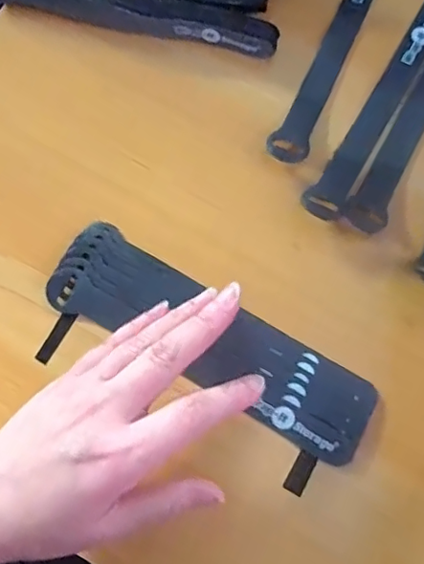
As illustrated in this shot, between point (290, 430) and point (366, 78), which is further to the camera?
point (366, 78)

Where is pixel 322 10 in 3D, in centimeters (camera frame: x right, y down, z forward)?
(7.7, -19.1, 38.6)

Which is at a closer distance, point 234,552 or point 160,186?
point 234,552

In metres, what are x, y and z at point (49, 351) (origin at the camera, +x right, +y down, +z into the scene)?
(-0.098, 0.041, 0.339)

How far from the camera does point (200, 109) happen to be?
1.238ft

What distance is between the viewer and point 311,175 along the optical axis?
0.36 metres

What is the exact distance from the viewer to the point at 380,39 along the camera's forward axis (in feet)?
1.27

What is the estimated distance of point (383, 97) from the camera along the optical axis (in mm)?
379

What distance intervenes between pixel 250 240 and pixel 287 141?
6.8 cm

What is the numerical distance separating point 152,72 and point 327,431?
0.26 m

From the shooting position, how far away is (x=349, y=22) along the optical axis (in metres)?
0.39

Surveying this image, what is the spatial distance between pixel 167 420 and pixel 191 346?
0.114 feet

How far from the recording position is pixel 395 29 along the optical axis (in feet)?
1.28

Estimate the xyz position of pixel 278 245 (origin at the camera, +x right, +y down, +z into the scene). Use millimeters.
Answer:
(41, -24, 359)

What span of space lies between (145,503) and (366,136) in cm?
26.1

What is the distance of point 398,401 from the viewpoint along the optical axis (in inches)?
13.41

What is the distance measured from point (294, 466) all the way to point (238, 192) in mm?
170

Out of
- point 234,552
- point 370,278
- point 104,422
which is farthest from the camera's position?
point 370,278

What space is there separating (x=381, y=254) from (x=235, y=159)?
0.366 feet

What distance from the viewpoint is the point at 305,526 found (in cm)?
32.7

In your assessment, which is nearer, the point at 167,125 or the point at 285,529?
the point at 285,529

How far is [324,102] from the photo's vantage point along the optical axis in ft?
1.23

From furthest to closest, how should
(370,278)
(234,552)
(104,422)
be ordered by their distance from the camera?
(370,278) → (234,552) → (104,422)
